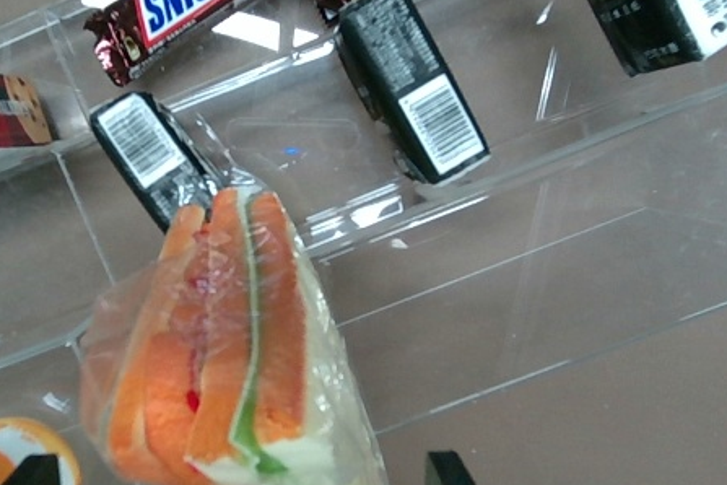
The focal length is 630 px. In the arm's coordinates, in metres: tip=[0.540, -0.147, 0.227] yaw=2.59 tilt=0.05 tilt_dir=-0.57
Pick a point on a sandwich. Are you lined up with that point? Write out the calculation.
Sandwich: at (225, 375)
Going straight down, the gripper lands at: (249, 458)
Error right in the picture ≈ -0.004 m
Error up in the picture ≈ 0.023 m
Picture right, in the arm's axes = (cos(yaw), sin(yaw)) = (cos(2.59), sin(2.59)) = (-0.852, 0.524)
Picture up, in the arm's axes = (-sin(yaw), cos(yaw)) = (-0.524, -0.852)
Move = error right × picture right + error up × picture up = -0.004 × (-0.852, 0.524) + 0.023 × (-0.524, -0.852) = (-0.009, -0.022) m
Target = tip + move = (0.540, -0.147) + (-0.009, -0.022) = (0.531, -0.169) m
Length of the move = √((-0.009)² + (-0.022)²) = 0.024 m
Lined up (within 0.02 m)? 0.024 ≥ 0.02, so no
